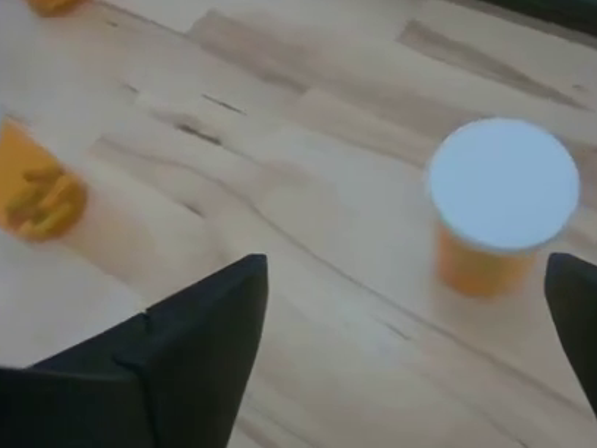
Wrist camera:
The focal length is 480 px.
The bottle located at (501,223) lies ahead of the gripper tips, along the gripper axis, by 31 mm.
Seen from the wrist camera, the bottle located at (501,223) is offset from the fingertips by 30 mm right.
